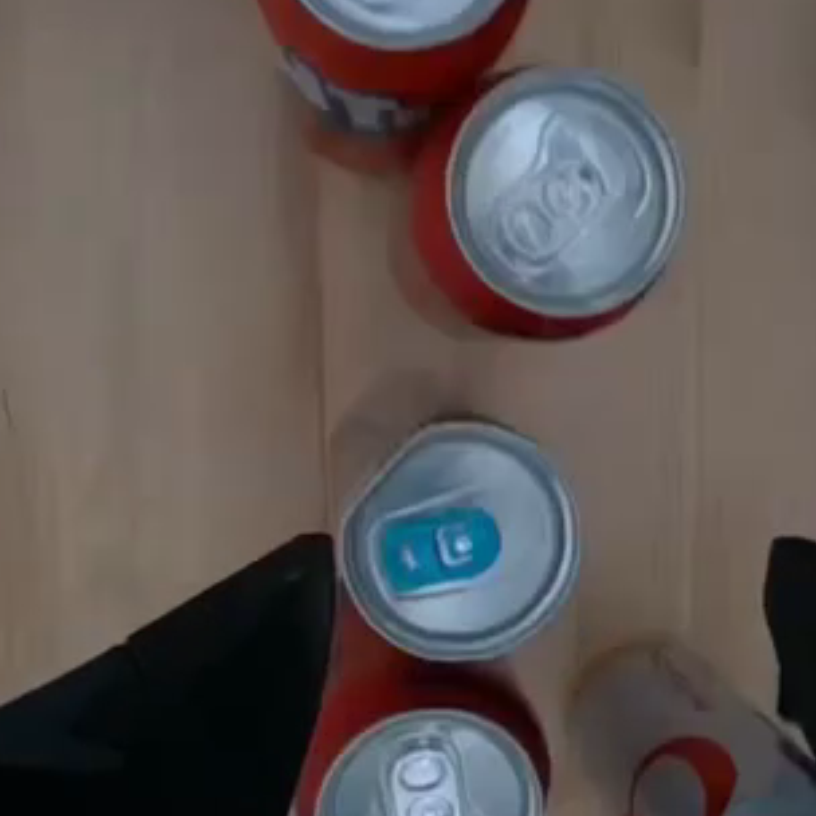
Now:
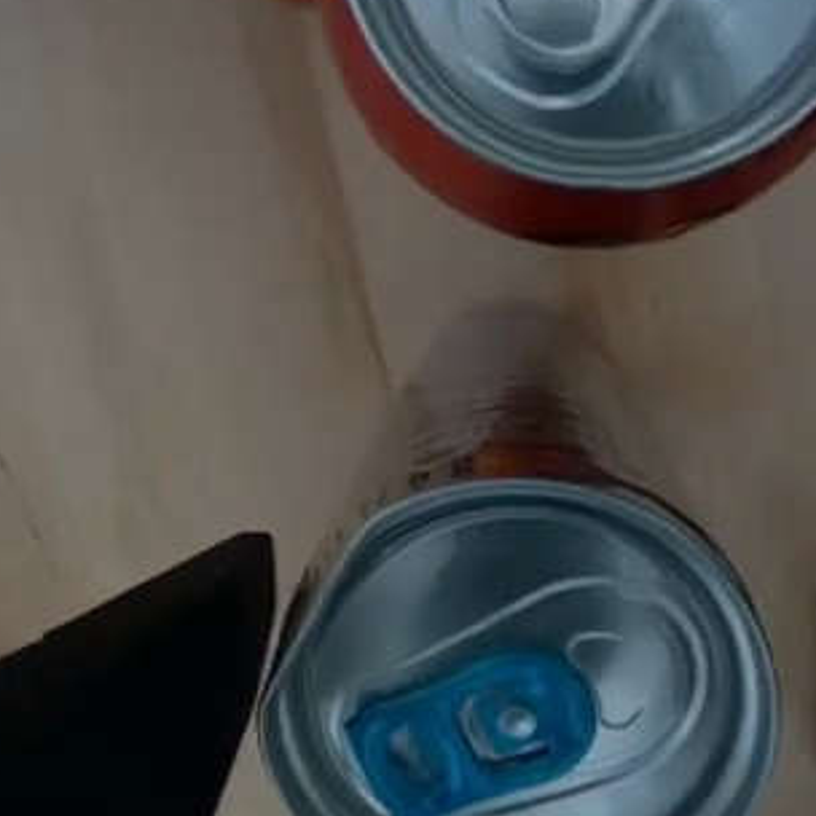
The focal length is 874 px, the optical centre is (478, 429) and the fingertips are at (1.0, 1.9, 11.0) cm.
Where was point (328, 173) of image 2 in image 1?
[313, 259]
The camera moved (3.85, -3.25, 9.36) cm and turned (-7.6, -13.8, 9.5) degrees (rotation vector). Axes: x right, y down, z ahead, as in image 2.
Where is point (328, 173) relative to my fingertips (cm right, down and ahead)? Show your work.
Same point in image 1: (313, 259)
Lens distortion: small
Without the rotation = (313, 259) rotated by (7.6, 13.8, -9.5) degrees = (487, 152)
Shift in x = 487 - 328 = 159 px
Pixels from centre = 487 - 478 = 9 px
Depth = (focal length * move right - pixels from centre * move ahead) / shift = (874 * 3.85 - 9 * 9.36) / 159 = (3364.9 - 84.24) / 159 = 3280.66 / 159 = 20.6 cm
Right of the camera = (x - centre x) * depth / focal length = (328 - 478) * 20.6 / 874 = -3.5 cm
Down from the camera = (y - centre y) * depth / focal length = (173 - 429) * 20.6 / 874 = -6.0 cm
From the fingertips = (right, down, depth) - fingertips = (-3.5, -6.0, 20.6) - (1.0, 1.9, 11.0) = (-4.5, -7.9, 9.6) cm
Would closing now pinch that exact spot? no
